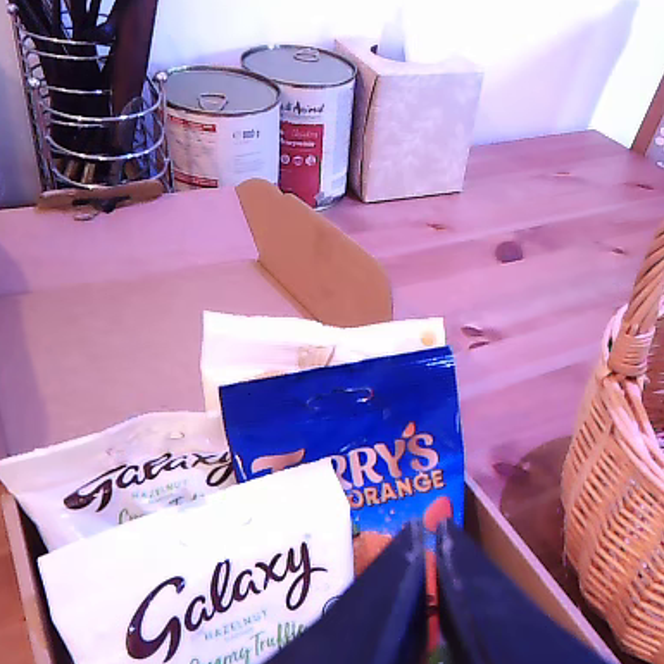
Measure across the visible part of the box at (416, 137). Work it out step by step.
True size: about 12.6 cm
Edge pixels: (409, 62), (422, 196)
Size in pixels = sqrt((422 - 409)^2 + (196 - 62)^2) = 135 px
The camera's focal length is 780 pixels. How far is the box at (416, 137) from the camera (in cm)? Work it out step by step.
Depth = focal length * true size / size in pixels = 780 * 12.6 / 135 = 72.8 cm
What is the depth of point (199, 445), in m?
0.35
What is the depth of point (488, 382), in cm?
55.9
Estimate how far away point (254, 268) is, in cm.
56.2
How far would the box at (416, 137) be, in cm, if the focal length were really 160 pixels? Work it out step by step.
Depth = focal length * true size / size in pixels = 160 * 12.6 / 135 = 14.9 cm
